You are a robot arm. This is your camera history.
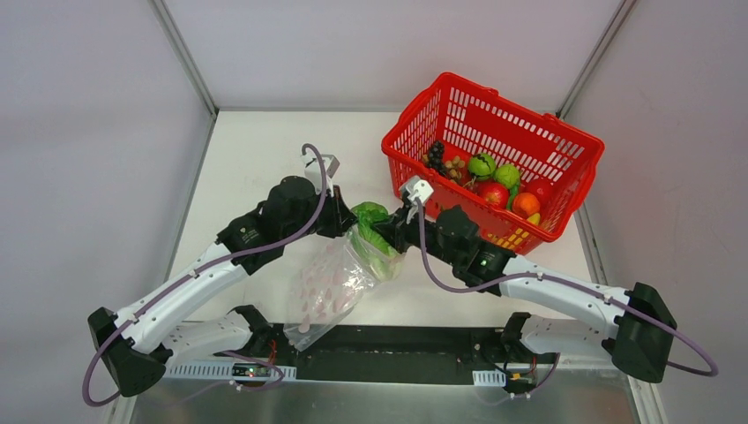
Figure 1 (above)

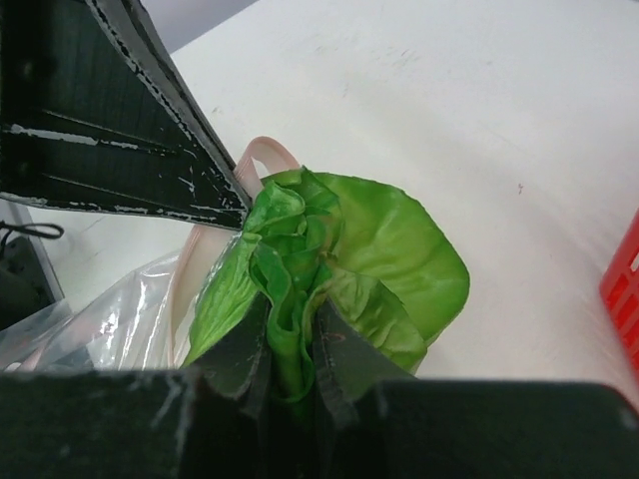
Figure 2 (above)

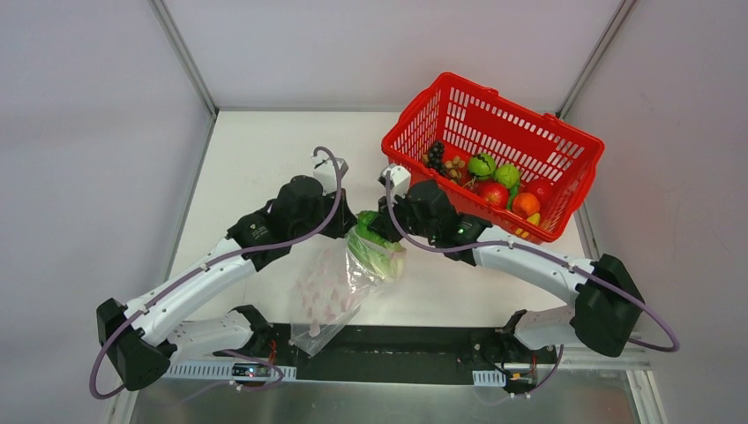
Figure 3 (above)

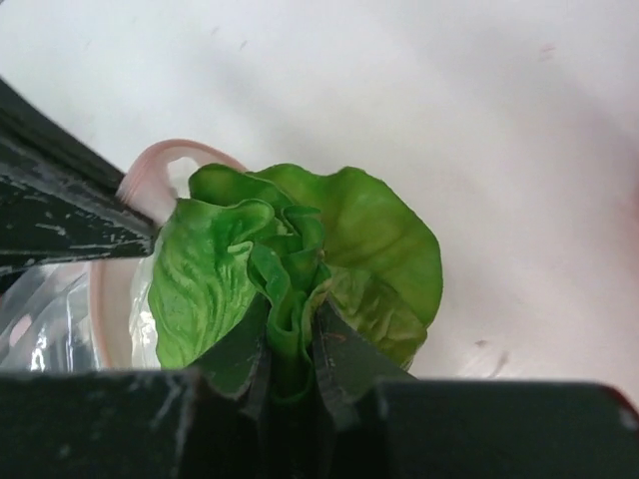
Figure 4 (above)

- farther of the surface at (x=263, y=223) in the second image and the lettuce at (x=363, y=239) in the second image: the lettuce at (x=363, y=239) in the second image
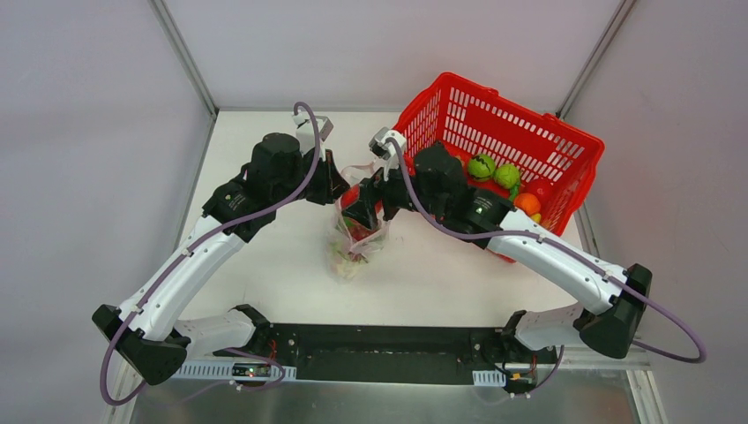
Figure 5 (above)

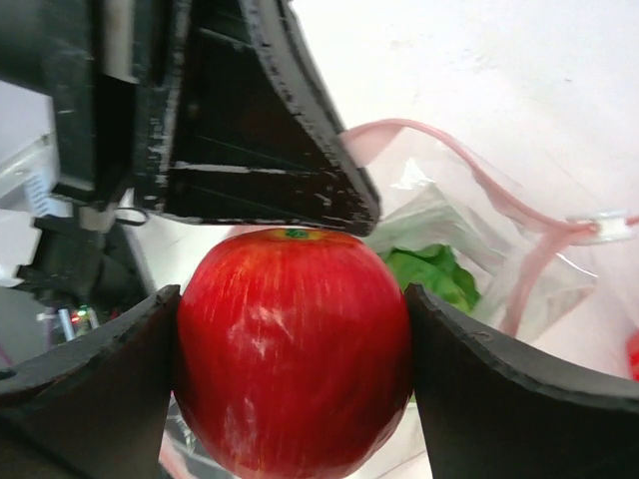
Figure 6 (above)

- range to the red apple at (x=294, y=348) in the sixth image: 10.2 cm
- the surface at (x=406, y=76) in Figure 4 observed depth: 32.3 cm
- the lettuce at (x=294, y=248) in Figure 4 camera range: 12.8 cm
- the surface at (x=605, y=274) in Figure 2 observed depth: 32.6 cm
